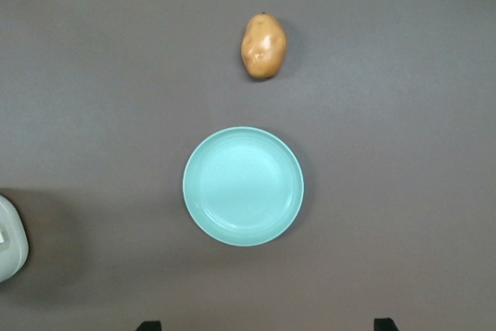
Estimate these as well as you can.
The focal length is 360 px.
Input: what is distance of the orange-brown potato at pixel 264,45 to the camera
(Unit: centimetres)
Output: 52.3cm
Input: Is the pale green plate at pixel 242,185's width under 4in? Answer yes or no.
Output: no
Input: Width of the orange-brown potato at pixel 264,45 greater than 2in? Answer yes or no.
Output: yes
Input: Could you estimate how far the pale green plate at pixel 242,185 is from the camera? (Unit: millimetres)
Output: 601mm
